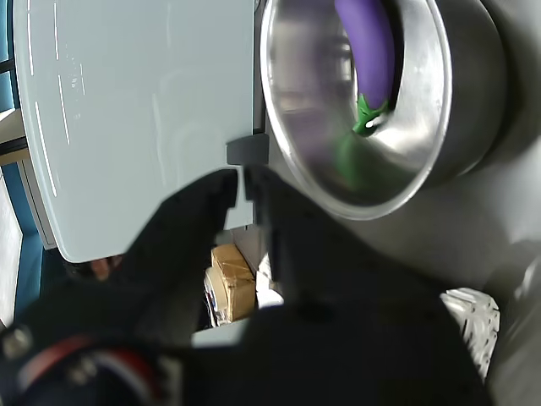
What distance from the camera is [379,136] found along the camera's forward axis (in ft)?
1.048

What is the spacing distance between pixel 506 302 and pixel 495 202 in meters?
0.083

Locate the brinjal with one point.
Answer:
(368, 41)

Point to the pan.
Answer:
[422, 128]

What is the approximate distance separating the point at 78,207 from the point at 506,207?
570mm

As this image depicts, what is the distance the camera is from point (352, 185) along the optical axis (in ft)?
0.950

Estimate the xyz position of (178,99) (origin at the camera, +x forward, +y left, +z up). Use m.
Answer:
(0.516, 0.124, 0.158)

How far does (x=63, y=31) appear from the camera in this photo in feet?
1.301

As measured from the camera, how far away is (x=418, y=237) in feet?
1.059

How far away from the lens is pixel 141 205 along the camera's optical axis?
0.574 meters

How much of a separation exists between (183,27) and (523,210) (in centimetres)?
48.0

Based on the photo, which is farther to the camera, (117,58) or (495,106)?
(117,58)

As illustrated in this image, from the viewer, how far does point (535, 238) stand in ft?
0.656

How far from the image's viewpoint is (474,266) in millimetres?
261

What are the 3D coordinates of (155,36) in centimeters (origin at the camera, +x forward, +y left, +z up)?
(45.8, 15.2, 24.1)

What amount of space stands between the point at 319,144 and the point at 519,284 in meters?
0.218

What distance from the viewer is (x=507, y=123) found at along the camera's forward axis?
208 millimetres

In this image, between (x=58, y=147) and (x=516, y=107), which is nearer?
(x=516, y=107)

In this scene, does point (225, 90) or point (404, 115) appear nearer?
point (404, 115)
